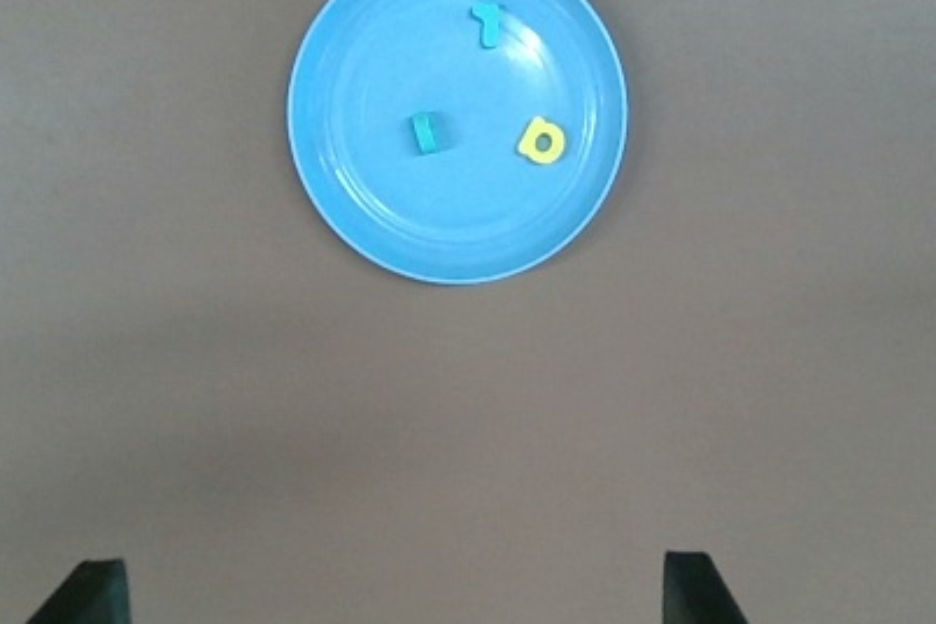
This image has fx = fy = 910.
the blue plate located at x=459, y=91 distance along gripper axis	389 mm
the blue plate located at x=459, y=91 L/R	Right
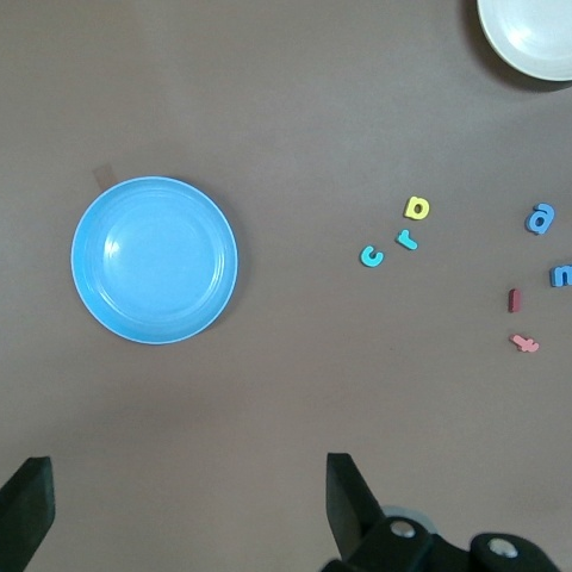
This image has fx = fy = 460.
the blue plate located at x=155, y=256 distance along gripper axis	406 mm
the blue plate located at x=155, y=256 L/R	Left
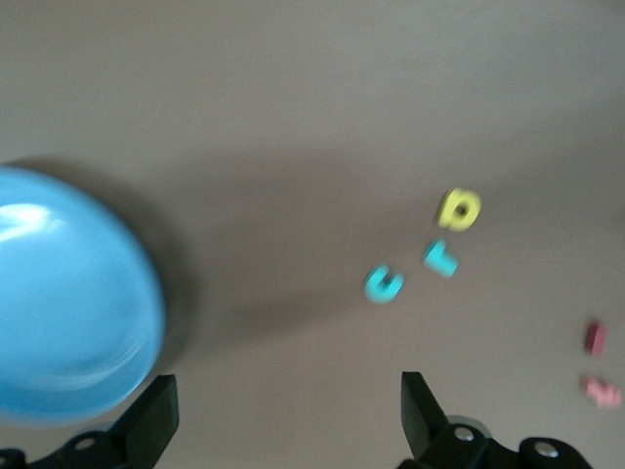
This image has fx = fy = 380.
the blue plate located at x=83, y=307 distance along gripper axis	125 mm
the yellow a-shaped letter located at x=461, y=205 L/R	Right
